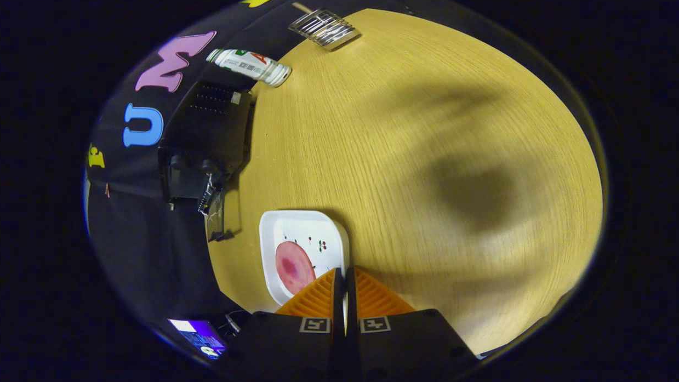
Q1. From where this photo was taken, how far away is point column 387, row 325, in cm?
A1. Approximately 5 cm

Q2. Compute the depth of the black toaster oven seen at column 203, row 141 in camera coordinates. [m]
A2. Approximately 0.25 m

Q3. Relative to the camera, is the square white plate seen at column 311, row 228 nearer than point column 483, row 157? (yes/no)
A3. No

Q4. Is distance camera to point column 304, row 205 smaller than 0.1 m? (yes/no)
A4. No

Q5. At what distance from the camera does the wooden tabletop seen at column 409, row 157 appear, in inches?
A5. Approximately 5 in

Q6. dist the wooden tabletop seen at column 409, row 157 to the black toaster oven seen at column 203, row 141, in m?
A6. Approximately 0.34 m

